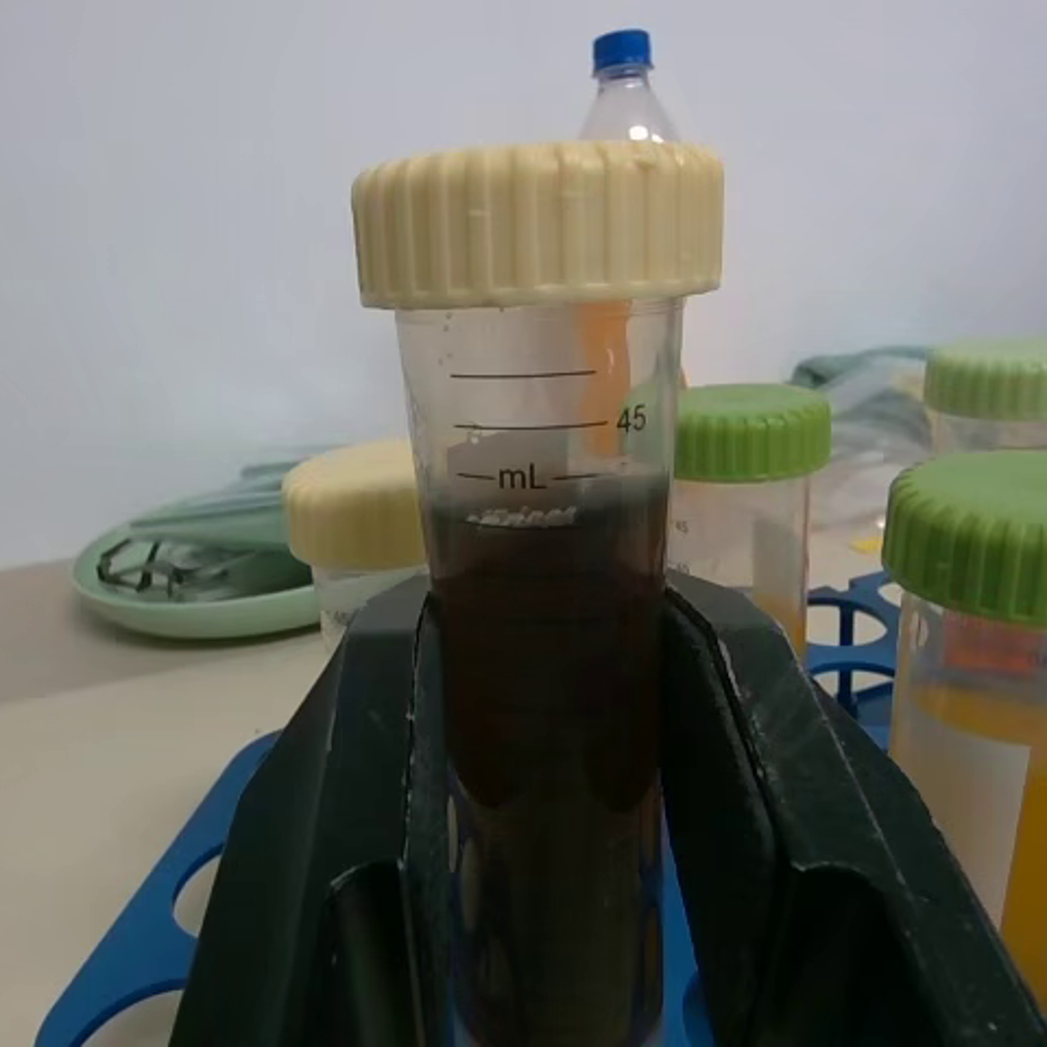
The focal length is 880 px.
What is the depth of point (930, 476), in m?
0.12
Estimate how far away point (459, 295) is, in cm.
7.2
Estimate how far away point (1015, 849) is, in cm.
11.2
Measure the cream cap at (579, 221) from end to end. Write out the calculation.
Real size ≈ 3.2 cm
Endpoints: (356, 233), (719, 214)
Size in the image = sqrt((719 - 356)^2 + (233 - 214)^2) = 363 px
